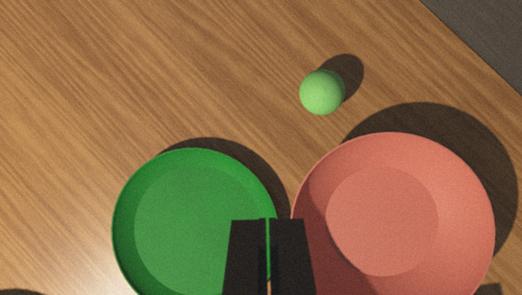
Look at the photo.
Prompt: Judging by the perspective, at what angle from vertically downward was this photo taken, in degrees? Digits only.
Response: 7

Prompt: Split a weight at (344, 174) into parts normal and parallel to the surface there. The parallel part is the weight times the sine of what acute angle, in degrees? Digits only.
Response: 42

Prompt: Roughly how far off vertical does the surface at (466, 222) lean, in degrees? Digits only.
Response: 40

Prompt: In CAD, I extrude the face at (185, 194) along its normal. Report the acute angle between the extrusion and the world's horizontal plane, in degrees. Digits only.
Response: 90

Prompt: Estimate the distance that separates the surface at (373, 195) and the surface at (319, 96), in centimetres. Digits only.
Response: 10.5

